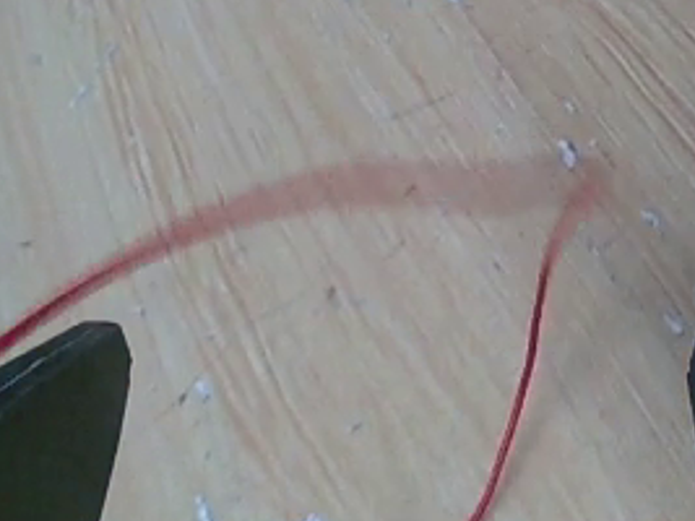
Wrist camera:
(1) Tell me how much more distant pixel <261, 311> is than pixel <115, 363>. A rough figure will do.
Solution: 13 centimetres.
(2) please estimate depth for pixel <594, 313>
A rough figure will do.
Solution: 23 centimetres.
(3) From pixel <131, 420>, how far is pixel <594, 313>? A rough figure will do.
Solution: 13 centimetres.
